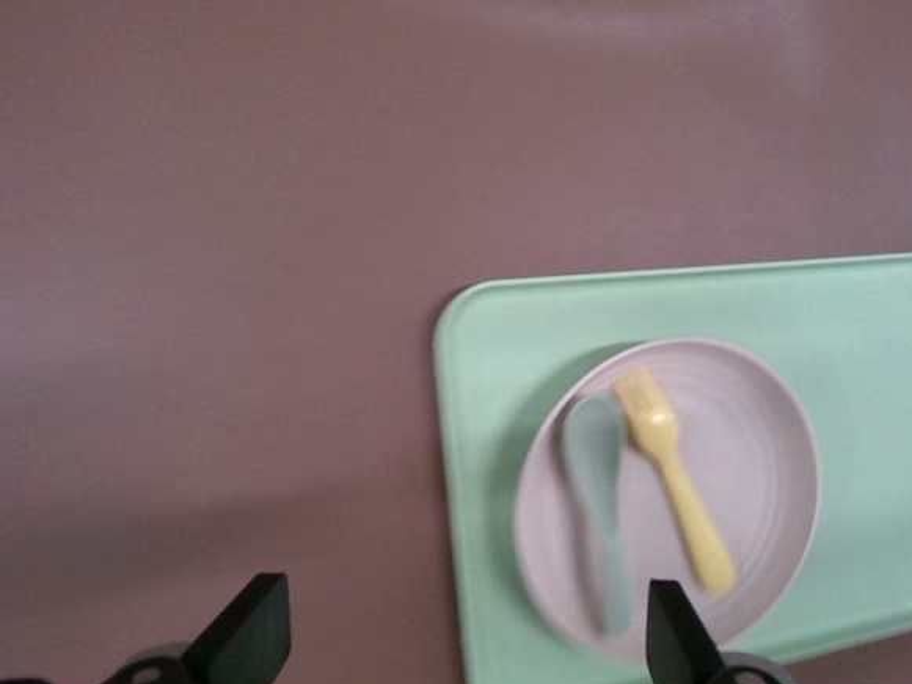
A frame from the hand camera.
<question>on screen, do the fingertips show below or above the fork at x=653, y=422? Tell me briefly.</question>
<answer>The fingertips appear below the fork at x=653, y=422 in the photo.</answer>
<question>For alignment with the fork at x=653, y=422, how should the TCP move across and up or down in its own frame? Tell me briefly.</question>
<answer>You'd move 93 mm to the right and 24 mm up.</answer>
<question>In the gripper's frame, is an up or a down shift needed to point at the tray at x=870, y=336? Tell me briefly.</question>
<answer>Move up.</answer>
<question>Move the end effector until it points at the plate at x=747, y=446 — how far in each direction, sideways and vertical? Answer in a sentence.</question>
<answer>The offset is 160 mm to the right and 4 mm up.</answer>
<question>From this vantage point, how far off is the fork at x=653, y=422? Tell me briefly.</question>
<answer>About 347 mm from the camera.</answer>
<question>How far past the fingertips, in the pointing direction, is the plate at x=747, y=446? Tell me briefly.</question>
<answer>Estimated 215 mm.</answer>
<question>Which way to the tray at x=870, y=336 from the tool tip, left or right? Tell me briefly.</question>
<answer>For the tray at x=870, y=336, it's right.</answer>
